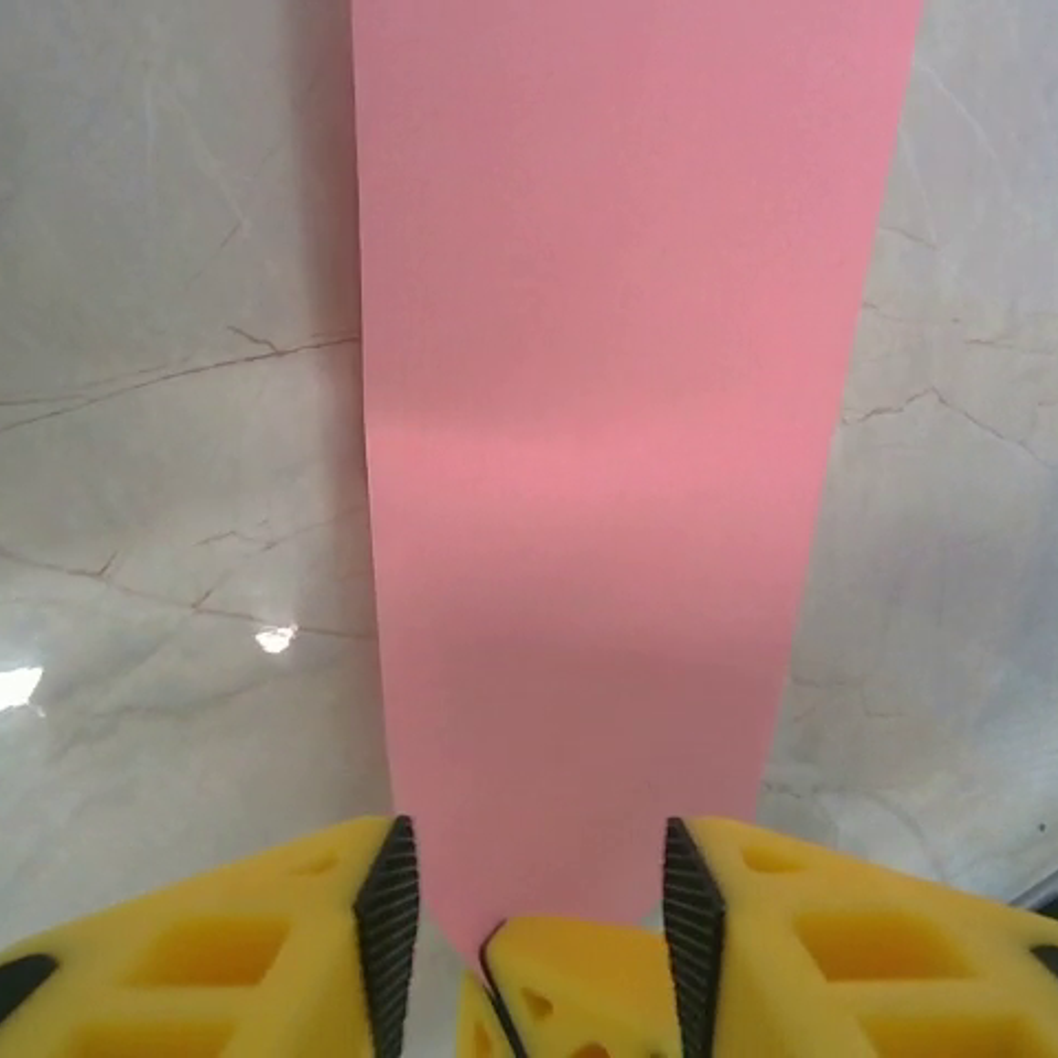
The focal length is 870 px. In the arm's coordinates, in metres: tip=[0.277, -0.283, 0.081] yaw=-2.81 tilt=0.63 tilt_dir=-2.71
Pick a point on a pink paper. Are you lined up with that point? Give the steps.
Pink paper: at (624, 192)
Where the gripper would land if lowered straight down: (304, 629)
Error right in the picture ≈ 0.061 m
Error up in the picture ≈ 0.065 m
Picture right, in the arm's axes = (cos(yaw), sin(yaw)) = (cos(-2.81), sin(-2.81)) = (-0.946, -0.326)
Picture up, in the arm's axes = (-sin(yaw), cos(yaw)) = (0.326, -0.946)
Move = error right * picture right + error up * picture up = 0.061 * (-0.946, -0.326) + 0.065 * (0.326, -0.946) = (-0.037, -0.081) m
Goal = tip + move = (0.277, -0.283) + (-0.037, -0.081) = (0.240, -0.364) m
Distance to move = sqrt((-0.037)^2 + (-0.081)^2) = 0.089 m
Lined up (within 0.02 m)? 0.089 >= 0.02, so no
